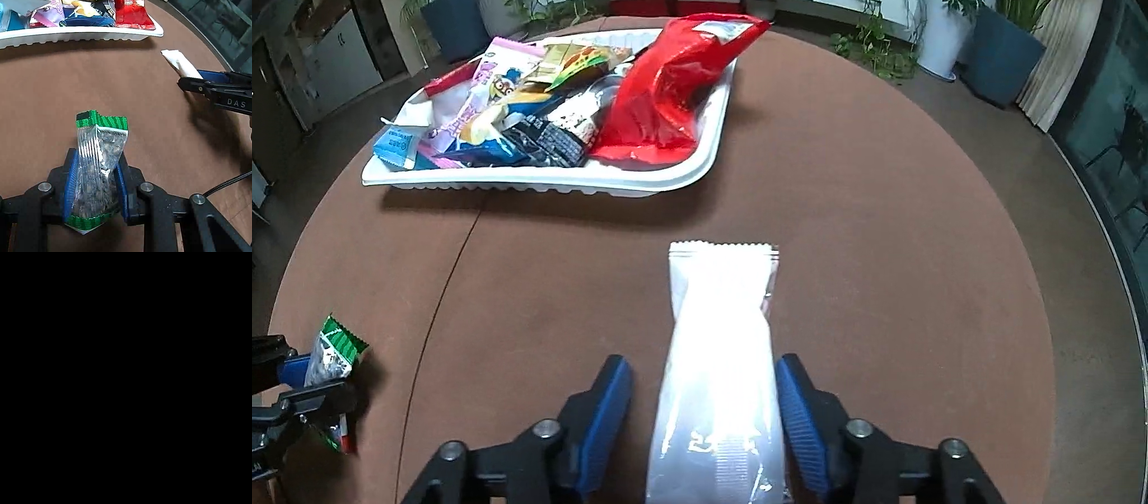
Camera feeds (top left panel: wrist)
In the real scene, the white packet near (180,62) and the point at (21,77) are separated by 22 centimeters, point to point.
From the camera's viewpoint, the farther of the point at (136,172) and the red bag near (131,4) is the red bag near (131,4).
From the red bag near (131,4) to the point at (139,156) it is 22 centimeters.
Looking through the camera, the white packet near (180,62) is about 25 centimeters away.
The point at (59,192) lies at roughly 8 centimeters from the camera.
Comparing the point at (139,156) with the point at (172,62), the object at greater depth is the point at (172,62).
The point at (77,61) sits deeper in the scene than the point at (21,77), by 4 centimeters.
